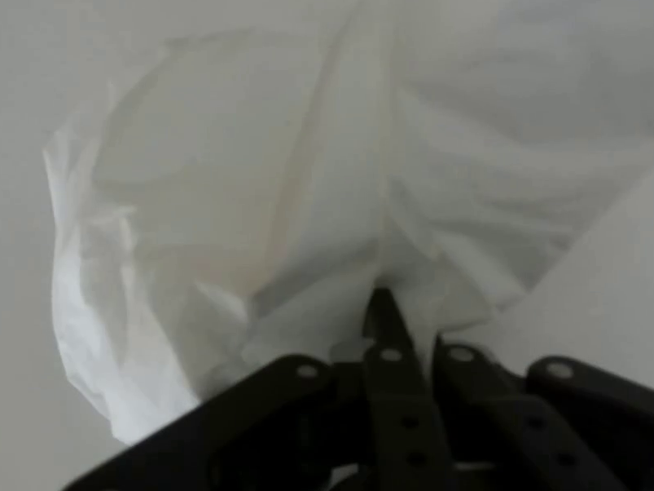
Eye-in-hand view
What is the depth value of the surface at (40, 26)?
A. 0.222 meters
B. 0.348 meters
A.
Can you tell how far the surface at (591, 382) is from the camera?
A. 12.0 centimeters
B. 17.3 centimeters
A.
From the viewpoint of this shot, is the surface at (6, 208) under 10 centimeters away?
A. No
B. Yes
A.
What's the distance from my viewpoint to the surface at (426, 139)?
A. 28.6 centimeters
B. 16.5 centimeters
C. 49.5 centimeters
B.
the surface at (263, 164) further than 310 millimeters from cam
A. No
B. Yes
A.
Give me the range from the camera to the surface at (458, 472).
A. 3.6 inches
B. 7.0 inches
A.
